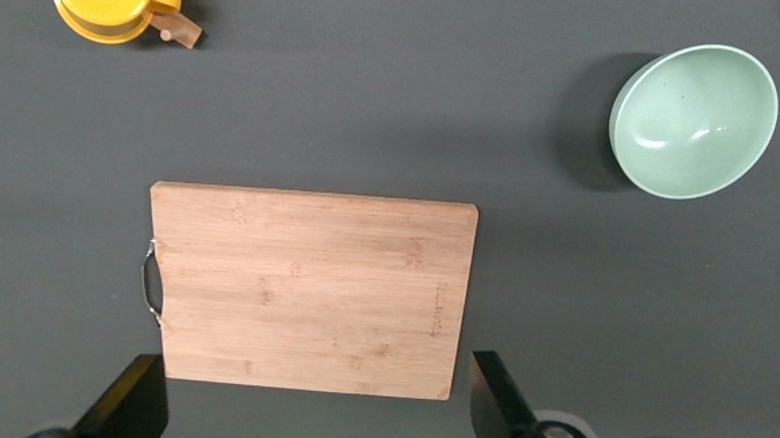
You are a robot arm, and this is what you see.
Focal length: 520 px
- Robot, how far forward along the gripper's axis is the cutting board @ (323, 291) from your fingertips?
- roughly 38.6 cm
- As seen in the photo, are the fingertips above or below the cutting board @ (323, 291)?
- below
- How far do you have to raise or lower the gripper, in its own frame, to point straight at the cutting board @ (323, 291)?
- down: 8.1 cm
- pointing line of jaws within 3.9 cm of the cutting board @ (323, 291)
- no
